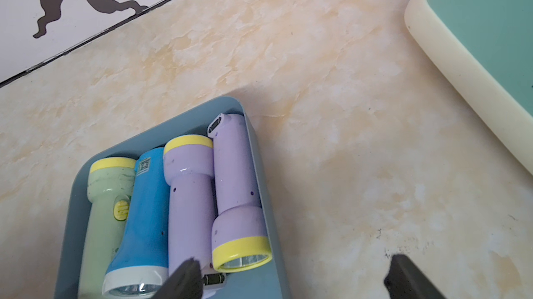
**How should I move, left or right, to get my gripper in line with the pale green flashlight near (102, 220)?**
Left, judging by the image.

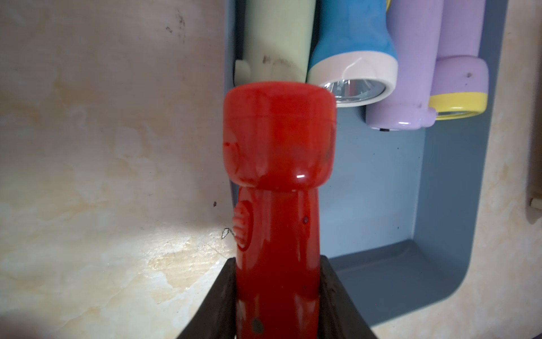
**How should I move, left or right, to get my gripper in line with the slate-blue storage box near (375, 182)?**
Right, judging by the image.

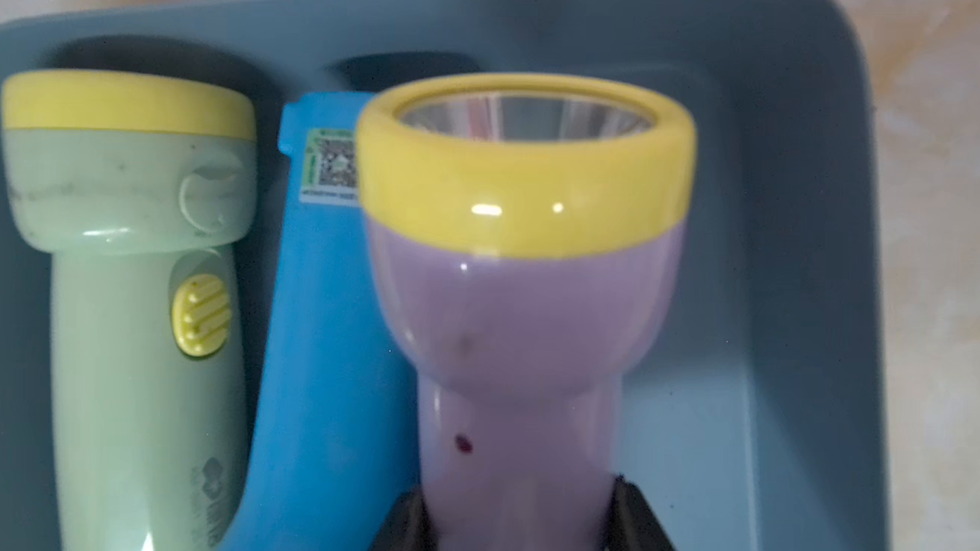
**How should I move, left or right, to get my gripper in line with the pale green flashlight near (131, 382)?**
Left, judging by the image.

